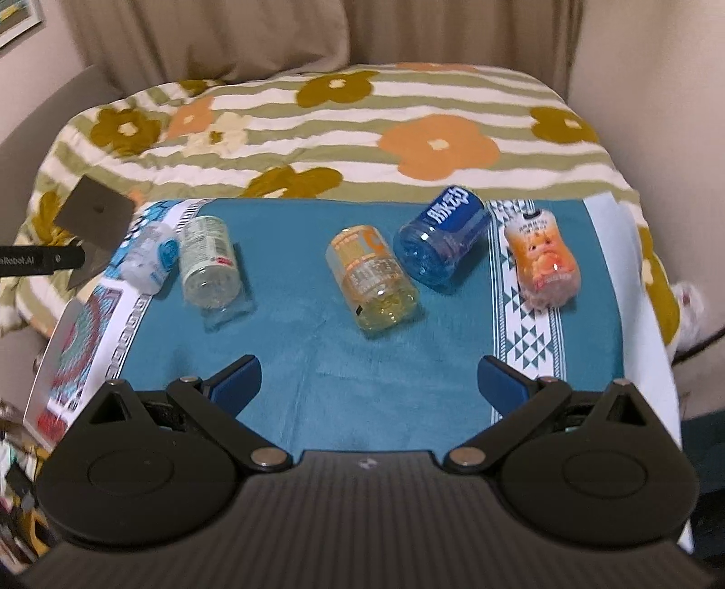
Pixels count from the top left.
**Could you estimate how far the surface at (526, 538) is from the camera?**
3.4cm

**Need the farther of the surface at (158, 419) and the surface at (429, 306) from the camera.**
the surface at (429, 306)

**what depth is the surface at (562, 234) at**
35.2cm

